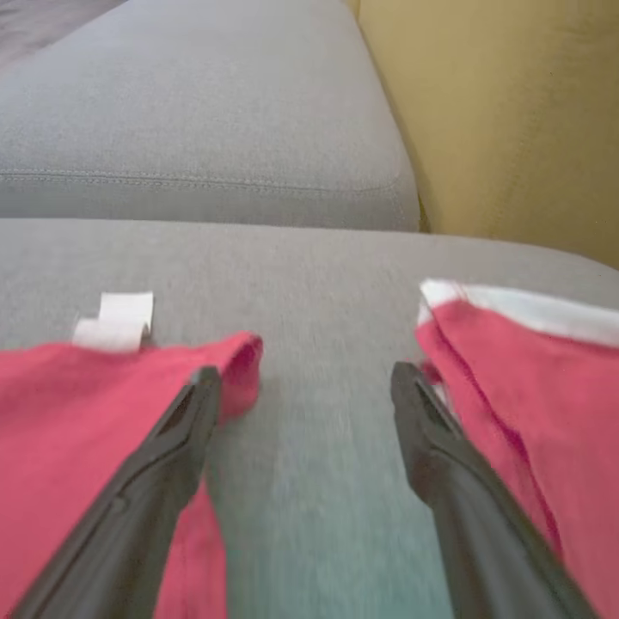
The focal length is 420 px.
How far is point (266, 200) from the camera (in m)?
0.41
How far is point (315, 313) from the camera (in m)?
0.22
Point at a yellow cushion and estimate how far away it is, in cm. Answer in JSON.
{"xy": [565, 111], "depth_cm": 33.3}
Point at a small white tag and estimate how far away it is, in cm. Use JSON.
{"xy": [119, 314], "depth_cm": 20.6}
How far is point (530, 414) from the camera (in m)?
0.13
